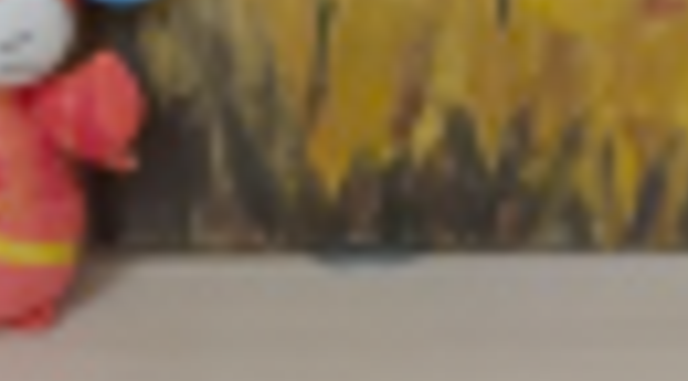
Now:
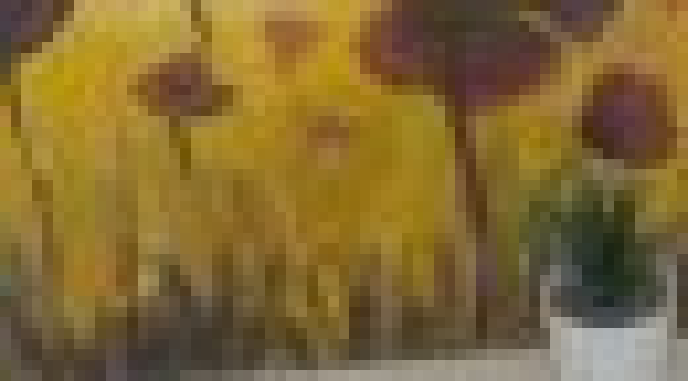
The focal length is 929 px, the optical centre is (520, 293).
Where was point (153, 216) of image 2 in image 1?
[452, 61]
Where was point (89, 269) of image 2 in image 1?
[359, 111]
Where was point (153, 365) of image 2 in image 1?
[406, 228]
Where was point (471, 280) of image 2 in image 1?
out of view
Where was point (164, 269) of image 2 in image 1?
[450, 120]
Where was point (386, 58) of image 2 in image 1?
out of view
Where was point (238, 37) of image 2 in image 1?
out of view
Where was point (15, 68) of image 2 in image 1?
out of view
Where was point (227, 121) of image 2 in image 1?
out of view
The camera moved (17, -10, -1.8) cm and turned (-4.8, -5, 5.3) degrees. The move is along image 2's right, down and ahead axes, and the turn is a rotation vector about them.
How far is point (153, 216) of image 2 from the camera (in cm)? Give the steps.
In image 1: (452, 61)
Lens distortion: too large to triangulate
Depth by eye ~ 42.0 cm
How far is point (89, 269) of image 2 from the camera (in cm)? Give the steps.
In image 1: (359, 111)
Lens distortion: too large to triangulate
Depth by eye ~ 43.1 cm
